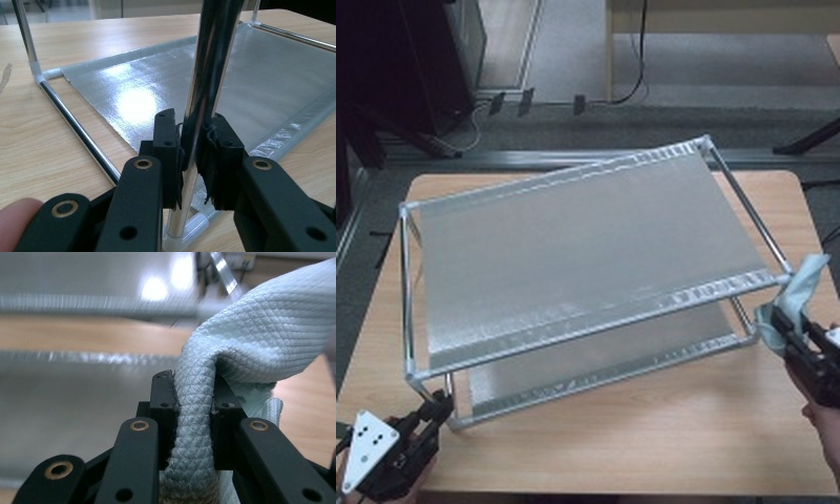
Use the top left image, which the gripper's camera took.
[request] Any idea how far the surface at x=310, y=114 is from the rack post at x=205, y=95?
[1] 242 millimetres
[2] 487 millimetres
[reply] [1] 242 millimetres
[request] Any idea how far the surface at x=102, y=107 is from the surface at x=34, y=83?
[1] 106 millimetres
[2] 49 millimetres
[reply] [1] 106 millimetres
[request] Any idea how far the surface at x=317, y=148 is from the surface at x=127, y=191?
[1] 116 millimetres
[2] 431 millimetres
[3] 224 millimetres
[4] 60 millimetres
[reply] [3] 224 millimetres
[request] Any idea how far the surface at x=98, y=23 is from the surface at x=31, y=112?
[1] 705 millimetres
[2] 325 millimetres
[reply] [2] 325 millimetres
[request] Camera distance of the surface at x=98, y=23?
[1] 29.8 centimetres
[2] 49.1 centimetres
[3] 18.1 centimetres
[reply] [2] 49.1 centimetres
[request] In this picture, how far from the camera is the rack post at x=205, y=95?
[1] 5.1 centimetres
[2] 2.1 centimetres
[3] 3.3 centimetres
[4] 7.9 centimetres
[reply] [4] 7.9 centimetres
